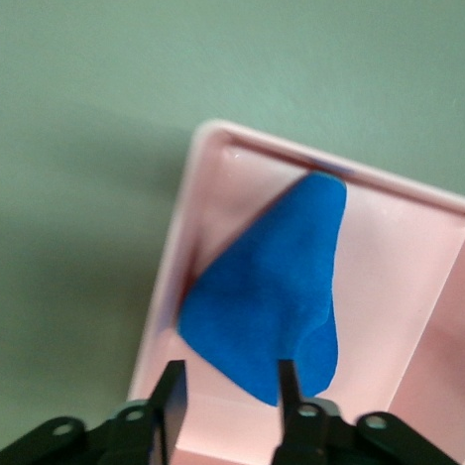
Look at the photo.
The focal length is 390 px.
From the tips of the fingers, how far forward along the approach axis is the cloth near (270, 292)?
A: 0.061 metres
B: 0.119 metres
B
What planar move lines the claw up with the cloth near (270, 292), no forward motion?
A: 0.021 metres to the right / 0.006 metres up
B: 0.021 metres to the left / 0.006 metres up
A
